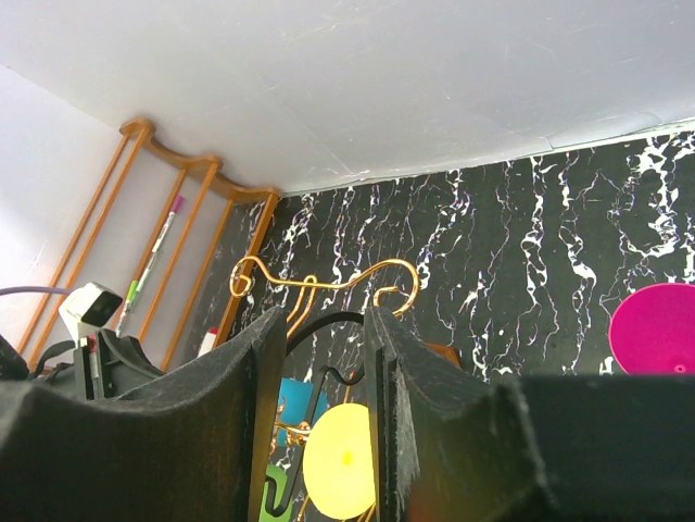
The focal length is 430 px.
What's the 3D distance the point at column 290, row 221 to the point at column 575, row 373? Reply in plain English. That's roughly 60 centimeters.
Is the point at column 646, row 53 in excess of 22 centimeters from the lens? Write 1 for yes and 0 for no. 1
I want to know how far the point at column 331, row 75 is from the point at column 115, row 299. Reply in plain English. Best guess: 40 centimeters.
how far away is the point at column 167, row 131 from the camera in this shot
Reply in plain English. Roughly 83 centimeters.
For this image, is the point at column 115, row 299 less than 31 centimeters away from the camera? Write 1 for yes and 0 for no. 0
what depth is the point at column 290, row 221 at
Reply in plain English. Somewhere near 89 centimeters.
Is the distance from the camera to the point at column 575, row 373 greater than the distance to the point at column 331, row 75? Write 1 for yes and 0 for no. 0
